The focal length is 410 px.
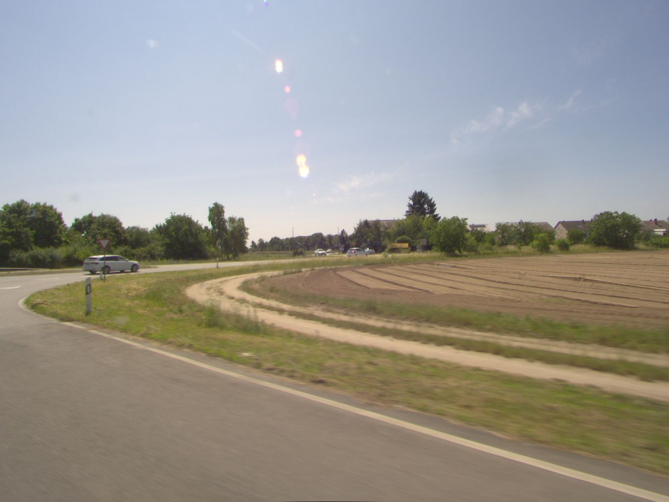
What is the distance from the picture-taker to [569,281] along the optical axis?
22.4 meters

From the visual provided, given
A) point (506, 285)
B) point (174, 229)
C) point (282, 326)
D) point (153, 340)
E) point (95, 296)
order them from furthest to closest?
point (174, 229) > point (506, 285) > point (95, 296) > point (282, 326) > point (153, 340)

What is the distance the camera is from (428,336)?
856 cm

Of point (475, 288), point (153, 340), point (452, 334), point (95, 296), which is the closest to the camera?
point (153, 340)

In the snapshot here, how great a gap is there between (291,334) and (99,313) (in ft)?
18.1

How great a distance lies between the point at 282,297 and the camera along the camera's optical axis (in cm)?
1619

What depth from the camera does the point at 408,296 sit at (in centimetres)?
1524

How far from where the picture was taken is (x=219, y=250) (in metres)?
73.6

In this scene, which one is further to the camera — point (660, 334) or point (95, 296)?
point (95, 296)

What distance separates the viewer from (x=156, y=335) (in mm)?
7846

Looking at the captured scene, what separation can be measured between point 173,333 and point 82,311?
14.2 feet

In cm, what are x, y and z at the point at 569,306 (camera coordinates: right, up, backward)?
(693, -159, -1222)

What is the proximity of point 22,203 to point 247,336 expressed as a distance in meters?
76.7

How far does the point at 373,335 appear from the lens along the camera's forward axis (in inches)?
368

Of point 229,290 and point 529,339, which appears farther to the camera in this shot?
point 229,290

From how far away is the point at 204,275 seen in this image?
29.9m

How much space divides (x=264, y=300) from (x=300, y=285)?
5205 millimetres

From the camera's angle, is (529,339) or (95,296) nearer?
(529,339)

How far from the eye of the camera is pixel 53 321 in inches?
395

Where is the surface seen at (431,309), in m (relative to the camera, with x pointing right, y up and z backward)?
(2.62, -1.53, -11.13)

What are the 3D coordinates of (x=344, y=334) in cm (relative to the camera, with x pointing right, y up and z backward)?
(24, -185, -940)

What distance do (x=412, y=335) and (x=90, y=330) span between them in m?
6.99

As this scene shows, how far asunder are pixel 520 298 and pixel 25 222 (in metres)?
69.3
